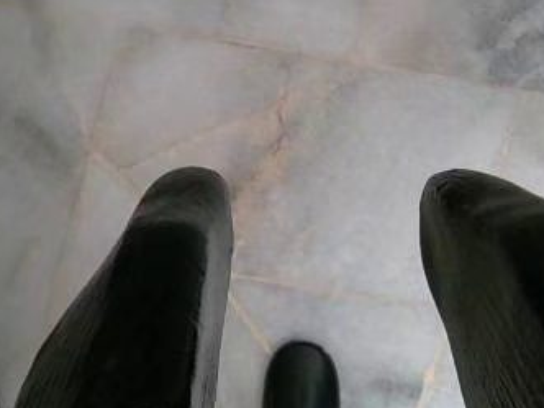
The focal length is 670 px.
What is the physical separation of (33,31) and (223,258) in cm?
71.3

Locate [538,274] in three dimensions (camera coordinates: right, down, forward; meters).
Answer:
(0.027, 0.007, 0.070)

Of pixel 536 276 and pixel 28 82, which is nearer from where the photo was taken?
pixel 536 276

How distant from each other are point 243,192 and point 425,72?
0.736 feet

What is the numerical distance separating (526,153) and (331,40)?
22.6cm

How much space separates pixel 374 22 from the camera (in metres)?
0.699

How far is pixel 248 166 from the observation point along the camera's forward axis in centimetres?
68.6

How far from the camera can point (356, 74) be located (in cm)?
69.2

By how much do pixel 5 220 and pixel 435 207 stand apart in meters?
0.667

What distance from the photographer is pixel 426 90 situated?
687 millimetres

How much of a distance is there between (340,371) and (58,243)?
12.24 inches

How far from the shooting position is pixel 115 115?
0.700 metres

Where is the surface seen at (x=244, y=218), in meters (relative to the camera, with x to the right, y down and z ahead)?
(-0.027, 0.014, 0.680)

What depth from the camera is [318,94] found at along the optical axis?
69.2 centimetres

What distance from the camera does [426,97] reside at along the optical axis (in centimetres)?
68.6

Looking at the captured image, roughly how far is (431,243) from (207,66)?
0.627m

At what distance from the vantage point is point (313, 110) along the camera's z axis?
68.9 centimetres

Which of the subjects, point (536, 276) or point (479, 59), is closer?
point (536, 276)

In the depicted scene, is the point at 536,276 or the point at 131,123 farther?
the point at 131,123

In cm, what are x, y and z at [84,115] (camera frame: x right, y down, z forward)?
(-20.2, -9.6, 70.2)

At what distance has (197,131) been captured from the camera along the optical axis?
27.30 inches
